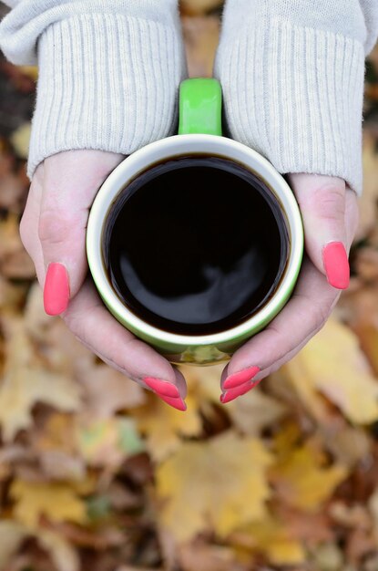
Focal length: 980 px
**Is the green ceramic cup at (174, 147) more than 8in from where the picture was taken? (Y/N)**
Y.

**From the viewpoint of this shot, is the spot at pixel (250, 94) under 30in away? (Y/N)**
Y.

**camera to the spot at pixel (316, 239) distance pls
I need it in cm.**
38.9cm.

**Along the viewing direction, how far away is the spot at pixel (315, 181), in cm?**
40.2cm.

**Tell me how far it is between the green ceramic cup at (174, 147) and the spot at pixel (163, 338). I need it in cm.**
7.9cm.

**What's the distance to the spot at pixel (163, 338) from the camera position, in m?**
0.381m.

